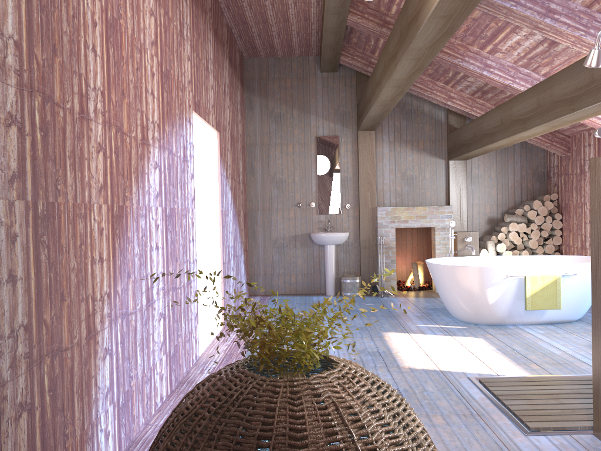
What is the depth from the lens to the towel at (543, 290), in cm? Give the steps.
Edge pixels: (524, 292), (561, 292)
Physical span across the line of sight: about 36.5 cm
Apparent span = 561 - 524 = 37 px
Focal length: about 520 px
Distance = focal length * physical span / apparent span = 520 * 36.5 / 37 = 513.0 cm
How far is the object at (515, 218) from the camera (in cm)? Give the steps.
Edge pixels: (503, 217), (527, 221)
Physical span across the line of sight: about 34.7 cm
Apparent span = sqrt((527 - 503)^2 + (221 - 217)^2) = 24 px
Distance = focal length * physical span / apparent span = 520 * 34.7 / 24 = 751.8 cm
